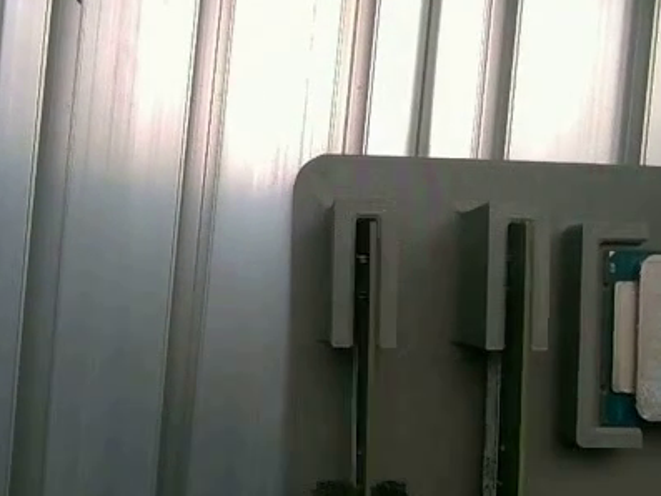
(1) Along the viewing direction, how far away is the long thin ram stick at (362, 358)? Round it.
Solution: approximately 0.16 m
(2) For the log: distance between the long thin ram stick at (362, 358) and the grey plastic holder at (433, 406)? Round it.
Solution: approximately 0.03 m
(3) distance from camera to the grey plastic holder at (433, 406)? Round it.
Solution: approximately 0.17 m
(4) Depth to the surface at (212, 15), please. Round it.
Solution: approximately 0.18 m
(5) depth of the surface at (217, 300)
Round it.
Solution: approximately 0.18 m
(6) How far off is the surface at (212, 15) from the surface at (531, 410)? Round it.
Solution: approximately 0.14 m
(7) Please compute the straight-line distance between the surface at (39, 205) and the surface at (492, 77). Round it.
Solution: approximately 0.13 m
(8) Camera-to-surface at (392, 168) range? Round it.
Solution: approximately 0.18 m
